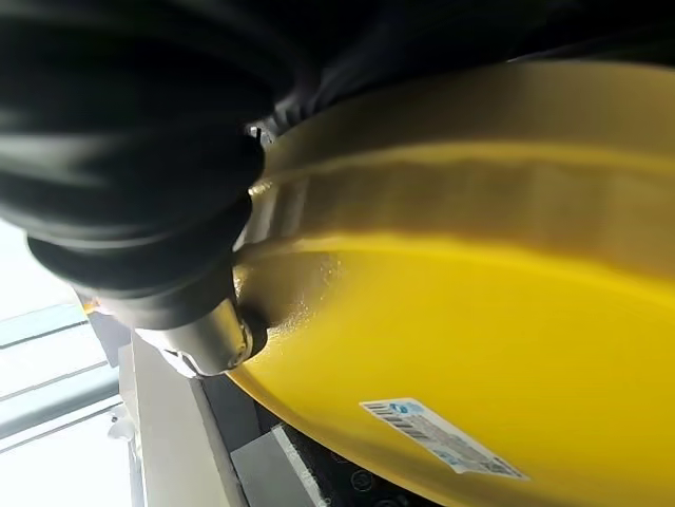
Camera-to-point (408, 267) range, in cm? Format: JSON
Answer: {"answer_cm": 7.8}
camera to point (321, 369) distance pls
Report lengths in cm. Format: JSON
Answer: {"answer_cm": 13.6}
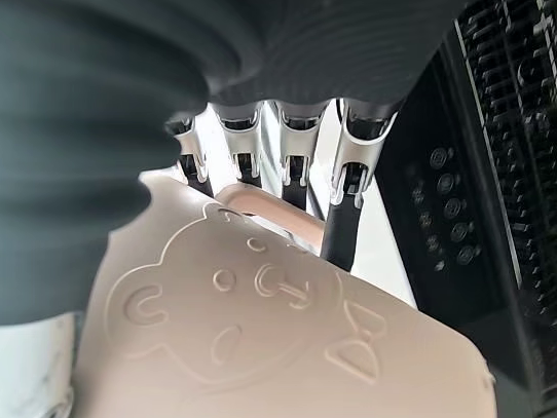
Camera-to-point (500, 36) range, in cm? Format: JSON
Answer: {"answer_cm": 34.8}
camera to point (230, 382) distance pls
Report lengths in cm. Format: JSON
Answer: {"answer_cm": 7.9}
